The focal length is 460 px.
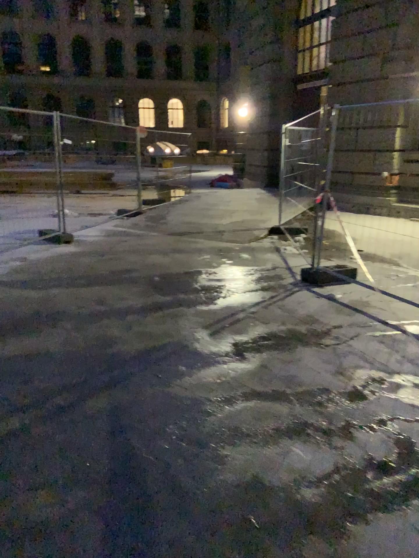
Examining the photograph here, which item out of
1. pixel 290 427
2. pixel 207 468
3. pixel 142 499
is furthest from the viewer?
pixel 290 427

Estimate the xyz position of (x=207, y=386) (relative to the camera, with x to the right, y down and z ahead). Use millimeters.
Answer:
(-8, 731, 3000)

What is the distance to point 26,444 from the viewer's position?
2350mm

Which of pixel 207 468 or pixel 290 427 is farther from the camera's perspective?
pixel 290 427

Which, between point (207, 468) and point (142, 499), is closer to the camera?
point (142, 499)

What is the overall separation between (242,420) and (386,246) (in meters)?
2.65

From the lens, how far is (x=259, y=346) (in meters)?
3.62

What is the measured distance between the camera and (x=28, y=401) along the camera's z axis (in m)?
2.75

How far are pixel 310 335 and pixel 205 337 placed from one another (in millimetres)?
867

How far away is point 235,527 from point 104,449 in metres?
0.80

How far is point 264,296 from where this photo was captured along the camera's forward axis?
4.78 metres

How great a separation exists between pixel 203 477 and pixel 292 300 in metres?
2.74

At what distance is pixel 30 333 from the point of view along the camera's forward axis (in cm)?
373

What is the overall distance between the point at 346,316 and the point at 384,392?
1.38 meters

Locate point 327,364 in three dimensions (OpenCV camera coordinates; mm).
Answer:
(853, 656, 3334)

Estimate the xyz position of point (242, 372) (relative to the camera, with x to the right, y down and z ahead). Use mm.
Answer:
(231, 688, 3191)

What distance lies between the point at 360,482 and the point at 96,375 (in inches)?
69.3

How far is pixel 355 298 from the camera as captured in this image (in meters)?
4.80

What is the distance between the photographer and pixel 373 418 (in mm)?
2670

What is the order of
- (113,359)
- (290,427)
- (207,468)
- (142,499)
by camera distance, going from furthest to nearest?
(113,359) → (290,427) → (207,468) → (142,499)

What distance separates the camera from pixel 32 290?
4.80 meters

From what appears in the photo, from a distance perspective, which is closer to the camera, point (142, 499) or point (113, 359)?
point (142, 499)

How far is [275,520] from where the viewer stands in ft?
6.26
